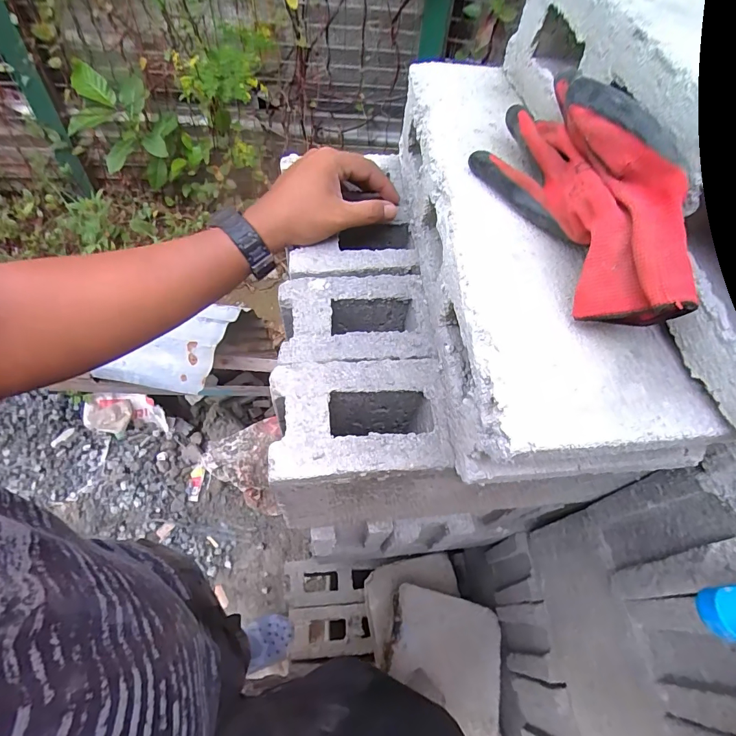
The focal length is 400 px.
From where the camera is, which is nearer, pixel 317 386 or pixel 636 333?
pixel 636 333

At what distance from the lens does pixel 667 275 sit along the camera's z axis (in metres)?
0.202

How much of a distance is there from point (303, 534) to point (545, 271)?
4.095ft

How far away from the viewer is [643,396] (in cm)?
23.1

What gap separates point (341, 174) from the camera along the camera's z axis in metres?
0.377

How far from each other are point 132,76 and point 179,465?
1.256 meters

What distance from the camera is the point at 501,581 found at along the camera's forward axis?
2.418 ft

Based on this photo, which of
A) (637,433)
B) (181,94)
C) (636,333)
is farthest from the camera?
(181,94)

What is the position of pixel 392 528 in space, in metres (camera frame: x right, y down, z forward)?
(0.028, 0.185, 0.460)

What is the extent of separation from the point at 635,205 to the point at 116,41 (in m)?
1.529

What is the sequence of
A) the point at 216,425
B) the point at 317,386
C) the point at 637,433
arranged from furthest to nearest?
the point at 216,425
the point at 317,386
the point at 637,433

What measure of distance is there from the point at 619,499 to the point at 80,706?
46.7 centimetres

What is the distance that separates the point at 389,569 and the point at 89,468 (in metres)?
1.014

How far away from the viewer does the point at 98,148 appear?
139.8 cm

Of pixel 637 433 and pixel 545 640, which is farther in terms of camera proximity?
pixel 545 640

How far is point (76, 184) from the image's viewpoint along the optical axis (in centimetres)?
143.5

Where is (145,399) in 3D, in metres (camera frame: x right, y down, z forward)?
(-0.777, 0.110, 1.390)

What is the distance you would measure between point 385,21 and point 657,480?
1373 mm

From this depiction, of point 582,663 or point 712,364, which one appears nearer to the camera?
point 712,364

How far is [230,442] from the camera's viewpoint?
1285 millimetres

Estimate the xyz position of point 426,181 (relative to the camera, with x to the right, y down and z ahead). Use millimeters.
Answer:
(50, -159, 340)

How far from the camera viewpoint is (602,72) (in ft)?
0.890

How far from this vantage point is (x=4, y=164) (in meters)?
1.377
